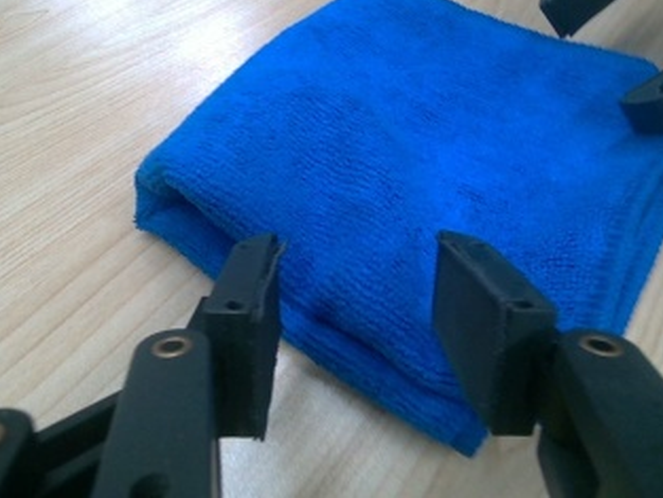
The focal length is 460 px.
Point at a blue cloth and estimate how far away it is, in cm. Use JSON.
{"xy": [416, 121], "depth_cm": 16.2}
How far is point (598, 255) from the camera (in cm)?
12.0
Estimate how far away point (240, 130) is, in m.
0.137
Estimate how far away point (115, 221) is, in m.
0.164
